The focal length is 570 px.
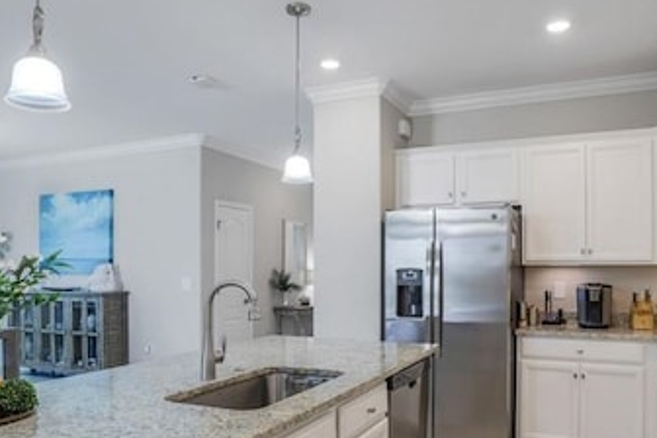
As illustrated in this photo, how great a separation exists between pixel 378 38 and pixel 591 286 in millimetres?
2166

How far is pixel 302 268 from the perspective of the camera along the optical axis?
26.4 feet

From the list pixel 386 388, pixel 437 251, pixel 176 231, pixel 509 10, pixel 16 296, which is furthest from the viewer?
pixel 176 231

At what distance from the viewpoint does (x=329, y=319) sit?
4280 mm

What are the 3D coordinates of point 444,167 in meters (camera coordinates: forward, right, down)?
(4.29, 0.88, -0.37)

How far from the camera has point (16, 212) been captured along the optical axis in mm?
7456

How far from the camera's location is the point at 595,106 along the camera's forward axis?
4228mm

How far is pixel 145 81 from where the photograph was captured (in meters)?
4.51

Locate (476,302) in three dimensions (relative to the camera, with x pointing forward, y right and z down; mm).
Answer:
(3711, 992, 565)

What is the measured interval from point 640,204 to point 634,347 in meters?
0.98

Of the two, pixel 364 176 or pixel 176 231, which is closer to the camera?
pixel 364 176

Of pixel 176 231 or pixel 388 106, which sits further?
pixel 176 231

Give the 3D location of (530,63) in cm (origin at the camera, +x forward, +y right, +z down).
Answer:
(389, 137, -103)

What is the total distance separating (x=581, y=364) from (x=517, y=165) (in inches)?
57.8

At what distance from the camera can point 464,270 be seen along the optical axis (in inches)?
148

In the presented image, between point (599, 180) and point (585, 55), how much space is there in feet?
2.72

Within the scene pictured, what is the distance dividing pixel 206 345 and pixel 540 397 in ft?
8.30

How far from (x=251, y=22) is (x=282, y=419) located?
2.53 m

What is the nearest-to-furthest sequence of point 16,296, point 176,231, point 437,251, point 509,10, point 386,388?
point 16,296
point 386,388
point 509,10
point 437,251
point 176,231

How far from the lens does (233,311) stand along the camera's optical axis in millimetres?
6761

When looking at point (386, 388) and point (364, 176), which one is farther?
point (364, 176)

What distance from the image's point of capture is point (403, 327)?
153 inches

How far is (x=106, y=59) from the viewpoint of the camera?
407 cm
